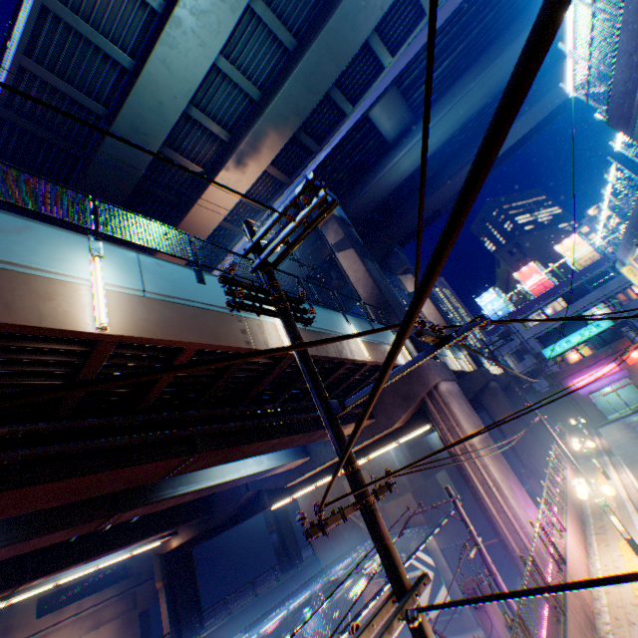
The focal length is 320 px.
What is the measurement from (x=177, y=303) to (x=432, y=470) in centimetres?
3170

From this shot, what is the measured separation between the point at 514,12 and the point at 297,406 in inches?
1113

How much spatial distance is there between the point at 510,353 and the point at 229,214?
135 ft

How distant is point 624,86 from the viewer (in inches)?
413

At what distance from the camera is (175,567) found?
29.7 meters

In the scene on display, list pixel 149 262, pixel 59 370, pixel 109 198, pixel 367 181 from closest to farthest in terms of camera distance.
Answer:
pixel 59 370 < pixel 149 262 < pixel 109 198 < pixel 367 181

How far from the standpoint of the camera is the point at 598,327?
3778cm

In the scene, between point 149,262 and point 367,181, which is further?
point 367,181

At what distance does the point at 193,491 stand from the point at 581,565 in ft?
48.4

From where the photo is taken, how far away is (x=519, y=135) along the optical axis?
2817 cm

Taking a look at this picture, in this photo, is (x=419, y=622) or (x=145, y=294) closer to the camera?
(x=419, y=622)

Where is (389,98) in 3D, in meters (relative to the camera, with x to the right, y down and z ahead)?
(4.87, -15.29, 22.09)

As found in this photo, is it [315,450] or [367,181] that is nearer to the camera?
[315,450]

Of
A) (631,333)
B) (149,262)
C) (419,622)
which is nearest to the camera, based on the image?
(419,622)

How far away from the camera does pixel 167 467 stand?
9.48 meters

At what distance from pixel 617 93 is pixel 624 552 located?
15.4 m

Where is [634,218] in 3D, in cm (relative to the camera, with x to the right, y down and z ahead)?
(2164, -687, 2188)

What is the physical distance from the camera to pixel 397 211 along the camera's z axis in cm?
3197

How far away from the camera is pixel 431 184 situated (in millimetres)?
30188

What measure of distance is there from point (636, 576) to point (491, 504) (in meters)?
16.5

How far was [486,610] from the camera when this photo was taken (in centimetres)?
1010

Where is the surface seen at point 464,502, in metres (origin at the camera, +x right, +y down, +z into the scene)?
(14.58, 18.49, 32.06)

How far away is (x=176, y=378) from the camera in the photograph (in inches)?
347
